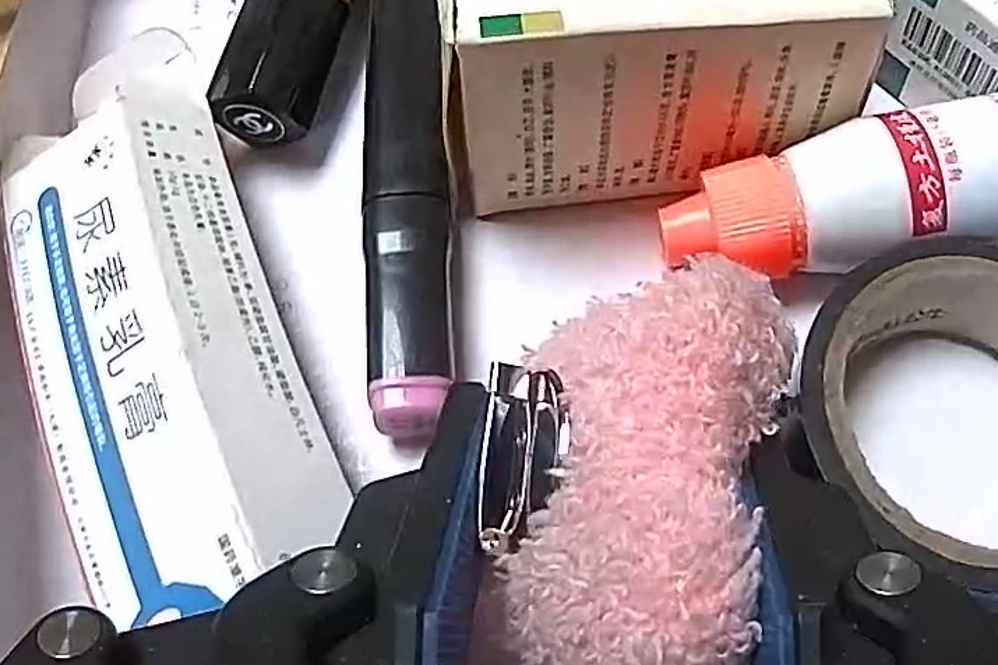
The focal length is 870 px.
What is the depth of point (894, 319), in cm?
13.5
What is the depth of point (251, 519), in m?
0.099
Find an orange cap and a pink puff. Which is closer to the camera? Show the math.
Orange cap: at (741, 214), depth ≈ 13.3 cm
Pink puff: at (632, 574), depth ≈ 8.5 cm
Comparison: 8.5 < 13.3
Answer: pink puff
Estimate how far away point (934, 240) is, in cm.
13.0
